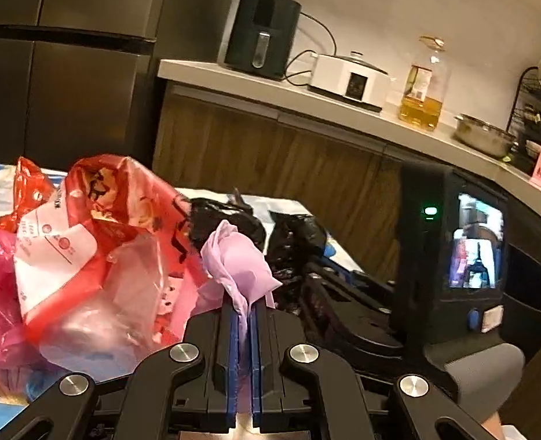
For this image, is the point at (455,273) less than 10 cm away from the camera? No.
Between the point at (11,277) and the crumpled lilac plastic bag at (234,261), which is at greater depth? The point at (11,277).
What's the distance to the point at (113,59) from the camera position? About 73.0 cm.
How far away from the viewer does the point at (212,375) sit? About 8.0 cm.
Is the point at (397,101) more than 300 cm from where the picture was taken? No.
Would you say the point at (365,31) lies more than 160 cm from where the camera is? No.
